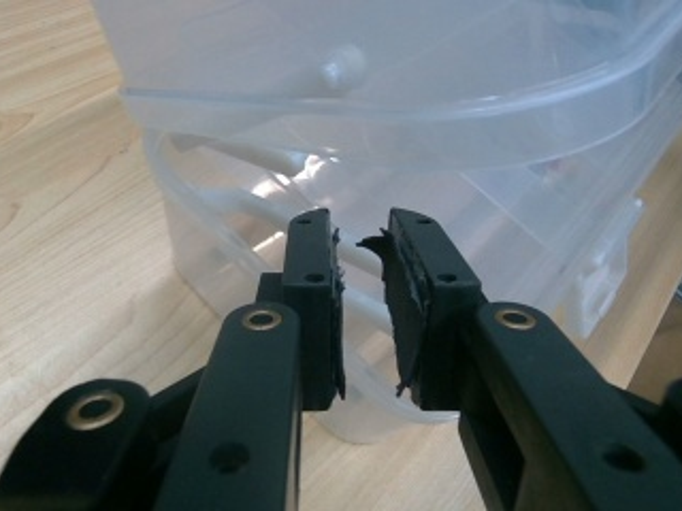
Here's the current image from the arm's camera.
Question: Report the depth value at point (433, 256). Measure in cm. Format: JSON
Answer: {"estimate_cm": 9.1}

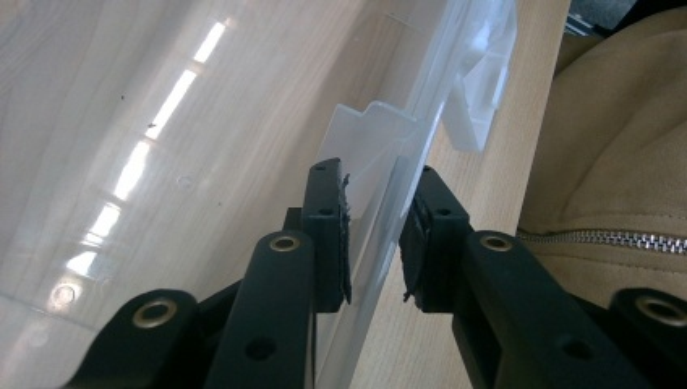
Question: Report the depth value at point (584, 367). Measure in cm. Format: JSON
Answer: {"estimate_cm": 4.6}

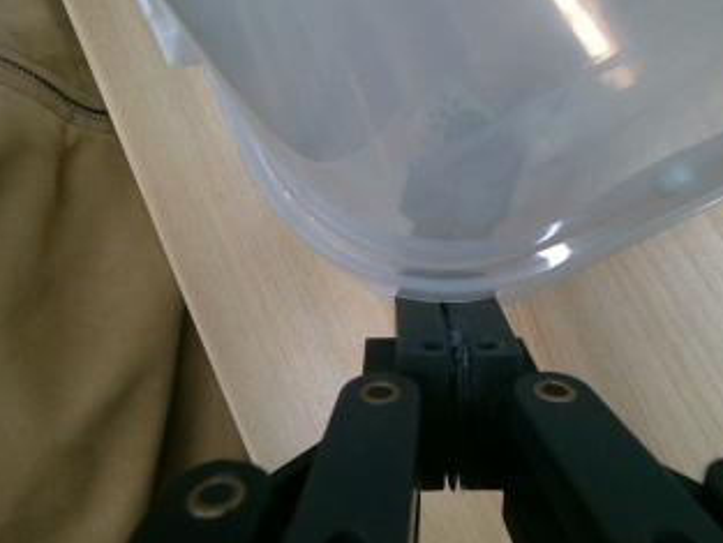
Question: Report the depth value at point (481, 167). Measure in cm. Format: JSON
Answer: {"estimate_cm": 21.4}

